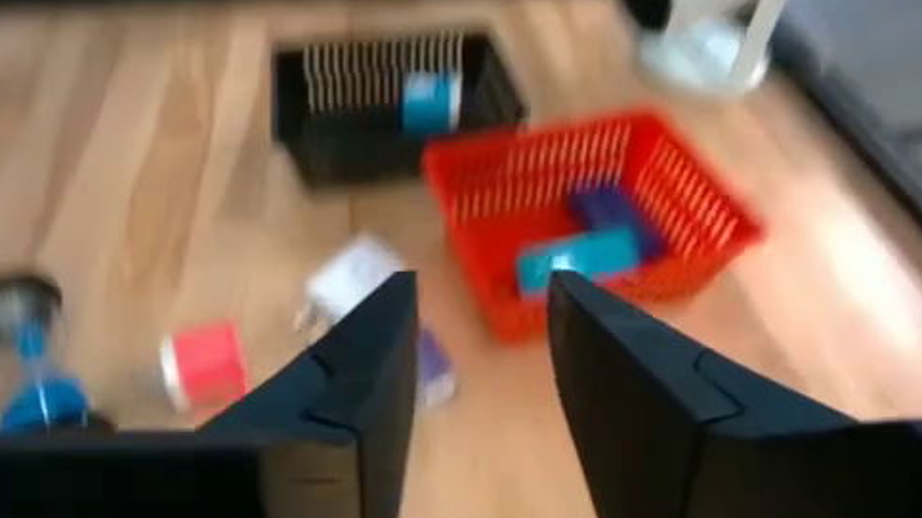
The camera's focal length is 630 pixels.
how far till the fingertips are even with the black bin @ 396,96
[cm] Approximately 35.7 cm
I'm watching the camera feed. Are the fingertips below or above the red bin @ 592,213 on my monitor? Below
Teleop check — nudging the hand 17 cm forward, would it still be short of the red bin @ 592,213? Yep
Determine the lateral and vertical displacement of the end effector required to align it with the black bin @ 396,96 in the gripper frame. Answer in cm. Left 4.0 cm, down 3.6 cm
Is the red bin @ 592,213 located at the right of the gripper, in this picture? Yep
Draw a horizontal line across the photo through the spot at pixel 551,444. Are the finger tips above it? Yep
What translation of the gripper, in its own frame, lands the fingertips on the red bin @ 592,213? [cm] Right 8.2 cm, down 8.3 cm, forward 24.8 cm
